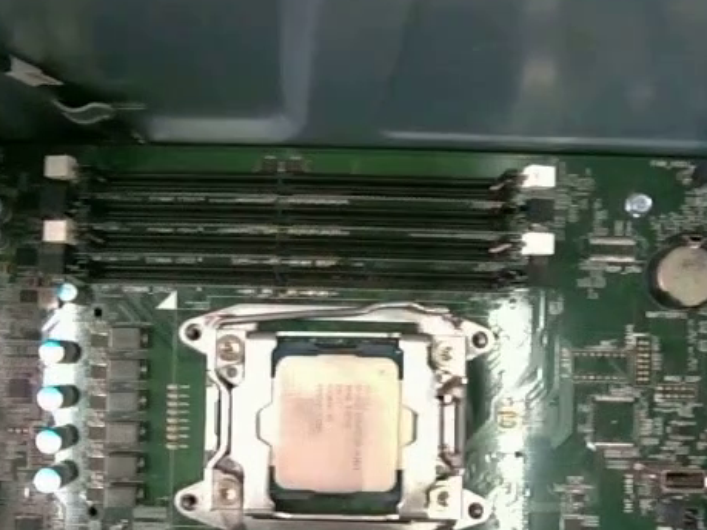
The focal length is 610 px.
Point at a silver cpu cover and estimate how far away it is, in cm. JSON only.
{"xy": [335, 415], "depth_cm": 19.3}
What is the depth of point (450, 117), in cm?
18.3
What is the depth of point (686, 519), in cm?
19.9
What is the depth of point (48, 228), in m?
0.185
